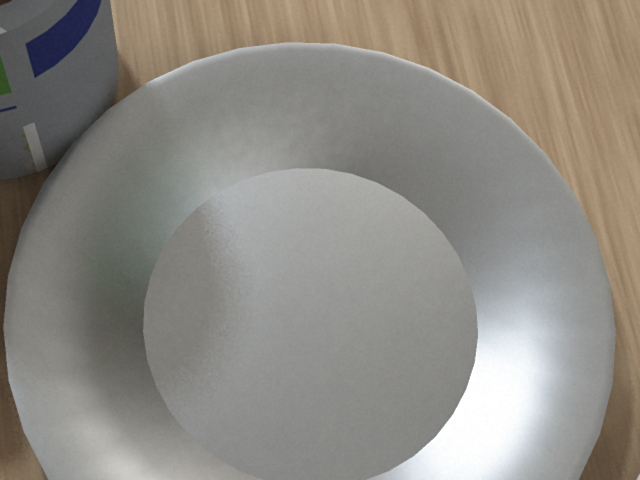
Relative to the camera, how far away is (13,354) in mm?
348

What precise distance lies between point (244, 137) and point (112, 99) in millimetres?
46

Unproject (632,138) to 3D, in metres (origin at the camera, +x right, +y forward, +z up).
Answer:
(0.108, 0.413, 0.035)

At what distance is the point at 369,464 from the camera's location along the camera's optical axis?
14.09 inches

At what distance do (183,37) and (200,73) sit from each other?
0.098 feet

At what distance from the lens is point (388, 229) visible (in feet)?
1.27

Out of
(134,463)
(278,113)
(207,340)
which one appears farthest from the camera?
(278,113)

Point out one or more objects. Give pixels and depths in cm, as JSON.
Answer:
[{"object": "plate", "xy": [308, 284], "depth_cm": 37.8}]

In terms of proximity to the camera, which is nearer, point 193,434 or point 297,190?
point 193,434

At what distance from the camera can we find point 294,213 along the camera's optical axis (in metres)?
0.39

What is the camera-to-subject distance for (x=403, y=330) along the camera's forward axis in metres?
0.38

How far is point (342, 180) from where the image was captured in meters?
0.39

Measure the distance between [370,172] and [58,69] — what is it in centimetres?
10.9

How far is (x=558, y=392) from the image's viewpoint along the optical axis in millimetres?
361

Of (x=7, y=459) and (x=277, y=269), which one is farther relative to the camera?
(x=277, y=269)

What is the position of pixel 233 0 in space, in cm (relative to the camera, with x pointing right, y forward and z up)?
(-3.1, 42.1, 8.5)

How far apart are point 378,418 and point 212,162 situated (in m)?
0.10

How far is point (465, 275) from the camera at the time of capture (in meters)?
0.38
